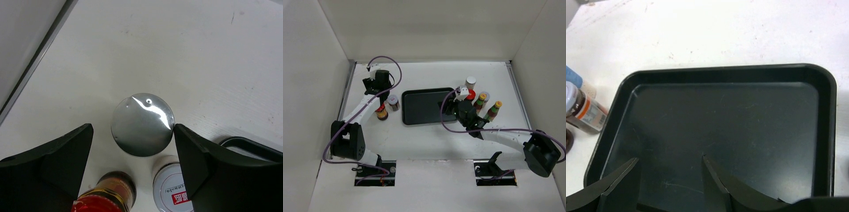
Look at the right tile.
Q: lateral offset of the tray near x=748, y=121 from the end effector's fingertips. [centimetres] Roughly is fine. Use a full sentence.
The sideways correction needed to align the end effector with the tray near x=748, y=121 is 11 centimetres right.

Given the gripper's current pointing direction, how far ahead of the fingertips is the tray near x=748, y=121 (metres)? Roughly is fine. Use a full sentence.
Along where the gripper points, the separation between its tips and the tray near x=748, y=121 is 0.13 metres.

